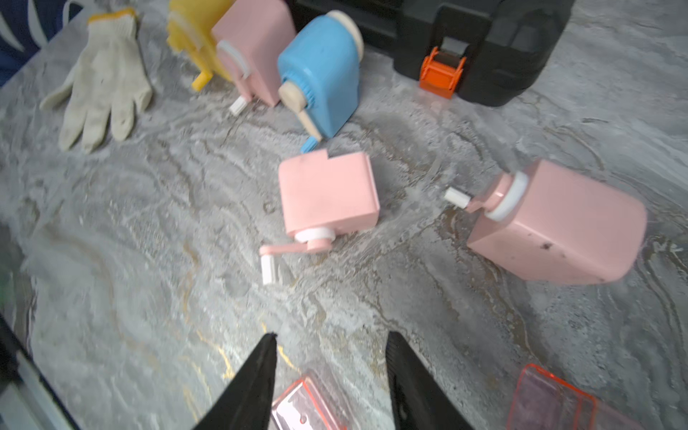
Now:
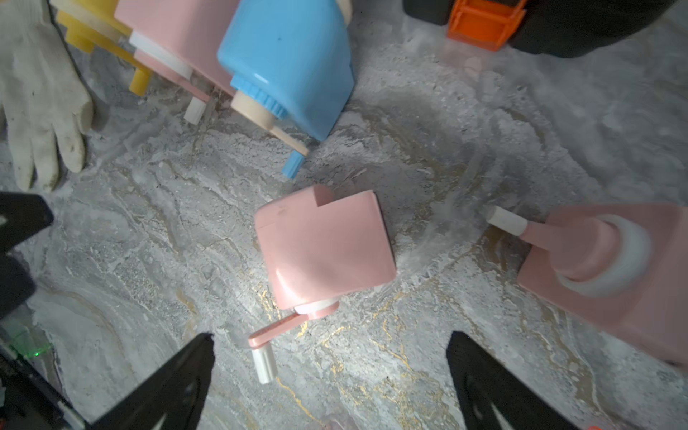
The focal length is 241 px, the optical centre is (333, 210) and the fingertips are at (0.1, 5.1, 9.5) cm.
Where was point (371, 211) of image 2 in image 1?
[364, 165]
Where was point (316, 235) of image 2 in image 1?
[324, 178]
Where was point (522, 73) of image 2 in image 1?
[466, 114]
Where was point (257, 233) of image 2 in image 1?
[279, 176]
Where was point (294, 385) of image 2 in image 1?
[279, 333]
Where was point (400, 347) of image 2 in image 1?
[376, 298]
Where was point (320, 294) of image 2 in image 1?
[321, 219]
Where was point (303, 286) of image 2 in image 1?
[308, 213]
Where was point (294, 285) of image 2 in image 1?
[302, 211]
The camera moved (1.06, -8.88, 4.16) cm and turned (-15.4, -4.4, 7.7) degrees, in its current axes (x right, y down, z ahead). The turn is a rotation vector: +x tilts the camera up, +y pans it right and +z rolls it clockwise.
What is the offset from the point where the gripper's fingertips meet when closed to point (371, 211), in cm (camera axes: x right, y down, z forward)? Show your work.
Match in image 1: (364, 165)
Lens distortion: small
Without the rotation = (364, 165) rotated by (15.4, 4.4, -7.7) degrees = (375, 86)
Shift in y = 86 − 211 = -125 px
Pixels from centre = 86 − 210 = -124 px
Depth = (focal length × move down − pixels from centre × move ahead) / shift = (241 × (-8.88) − (-124) × 4.16) / (-125) = (-2140.08 − (-515.84)) / (-125) = -1624.24 / (-125) = 13.0 cm
Right of the camera = (x − centre x) × depth / focal length = (371 − 333) × 13.0 / 241 = 2.0 cm
Down from the camera = (y − centre y) × depth / focal length = (211 − 210) × 13.0 / 241 = 0.1 cm
From the fingertips = (right, down, depth) − fingertips = (2.0, 0.1, 13.0) − (0.1, 5.1, 9.5) = (1.9, -5.0, 3.5) cm
Between the fingers? no
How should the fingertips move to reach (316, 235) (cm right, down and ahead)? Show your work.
Match in image 1: (324, 178)
Lens distortion: small
Without the rotation = (324, 178) rotated by (15.4, 4.4, -7.7) degrees = (333, 108)
Shift in y = 108 − 235 = -127 px
Pixels from centre = 108 − 210 = -102 px
Depth = (focal length × move down − pixels from centre × move ahead) / shift = (241 × (-8.88) − (-102) × 4.16) / (-127) = (-2140.08 − (-424.32)) / (-127) = -1715.76 / (-127) = 13.5 cm
Right of the camera = (x − centre x) × depth / focal length = (316 − 333) × 13.5 / 241 = -1.0 cm
Down from the camera = (y − centre y) × depth / focal length = (235 − 210) × 13.5 / 241 = 1.4 cm
From the fingertips = (right, down, depth) − fingertips = (-1.0, 1.4, 13.5) − (0.1, 5.1, 9.5) = (-1.1, -3.7, 4.0) cm
Between the fingers? no
